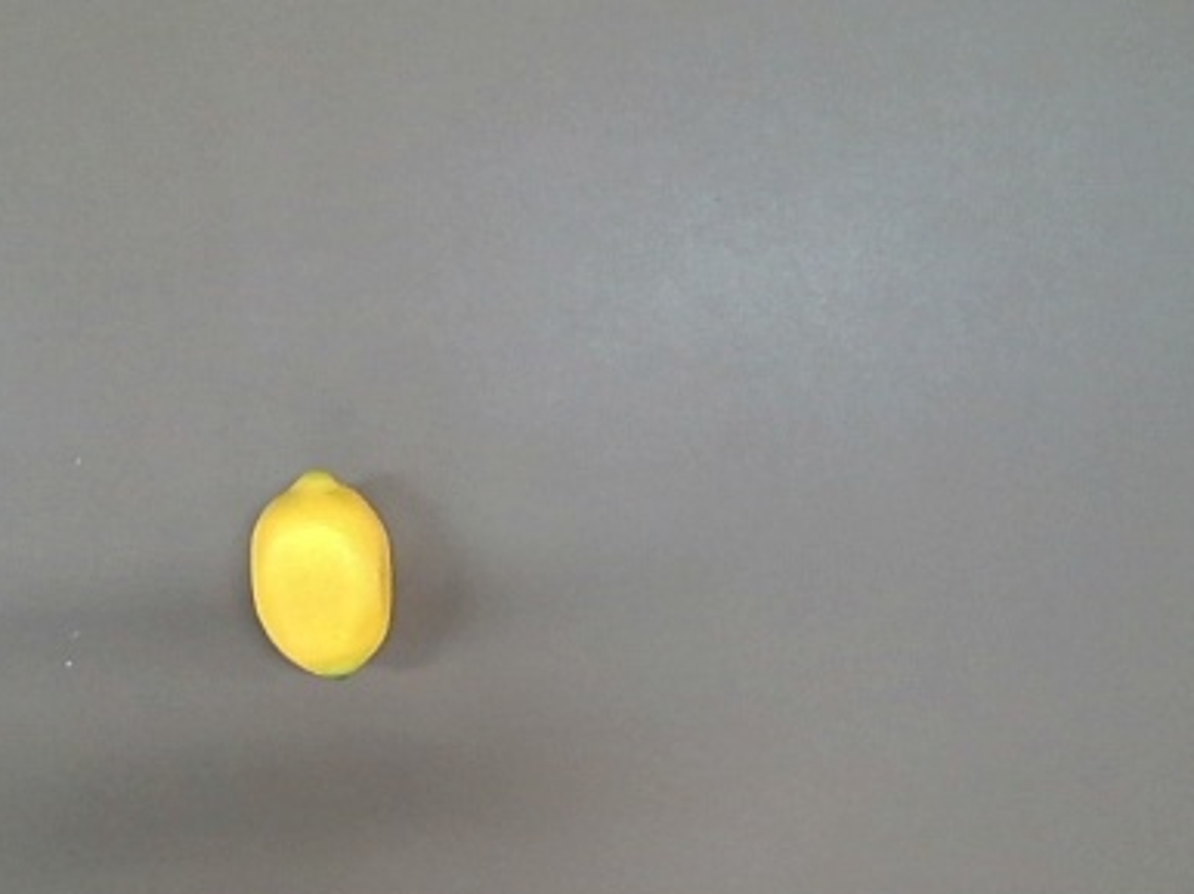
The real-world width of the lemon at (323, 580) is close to 2.4 inches.
